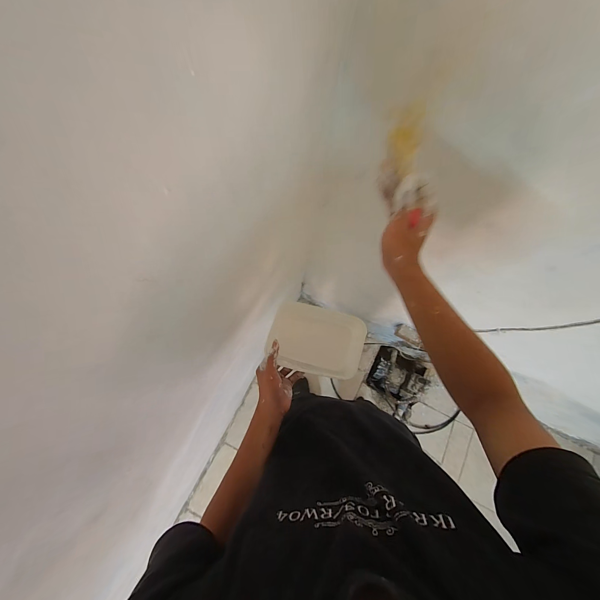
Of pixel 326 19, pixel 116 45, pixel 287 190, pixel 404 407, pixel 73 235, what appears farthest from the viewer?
pixel 404 407

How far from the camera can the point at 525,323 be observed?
0.627m

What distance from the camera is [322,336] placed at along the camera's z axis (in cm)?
53.1

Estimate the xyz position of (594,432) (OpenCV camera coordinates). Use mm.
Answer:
(1127, 506, 1012)

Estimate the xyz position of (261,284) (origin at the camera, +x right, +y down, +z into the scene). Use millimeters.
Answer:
(-81, -33, 563)

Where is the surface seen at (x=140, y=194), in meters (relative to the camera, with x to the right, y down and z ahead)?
(-0.180, -0.119, 0.298)

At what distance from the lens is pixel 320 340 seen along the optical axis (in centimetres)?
53.1

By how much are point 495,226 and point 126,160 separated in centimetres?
56.3

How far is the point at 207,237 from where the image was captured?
0.395 m

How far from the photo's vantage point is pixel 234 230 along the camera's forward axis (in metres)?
0.438

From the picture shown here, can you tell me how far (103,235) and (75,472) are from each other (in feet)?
0.755

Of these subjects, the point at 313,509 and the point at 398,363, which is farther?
the point at 398,363

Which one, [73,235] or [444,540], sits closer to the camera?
[73,235]

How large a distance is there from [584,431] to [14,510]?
64.11 inches

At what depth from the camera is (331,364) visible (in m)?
0.520

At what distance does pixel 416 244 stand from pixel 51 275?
365 millimetres

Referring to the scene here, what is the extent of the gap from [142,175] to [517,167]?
0.508 meters

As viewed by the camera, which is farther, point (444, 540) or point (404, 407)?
point (404, 407)

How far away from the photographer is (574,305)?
0.533m

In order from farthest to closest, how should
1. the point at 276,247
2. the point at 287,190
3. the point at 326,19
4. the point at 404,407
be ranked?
the point at 404,407 → the point at 276,247 → the point at 287,190 → the point at 326,19

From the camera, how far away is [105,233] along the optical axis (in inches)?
10.42

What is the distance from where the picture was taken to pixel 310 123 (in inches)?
16.87

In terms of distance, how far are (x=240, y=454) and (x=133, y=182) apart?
0.409m
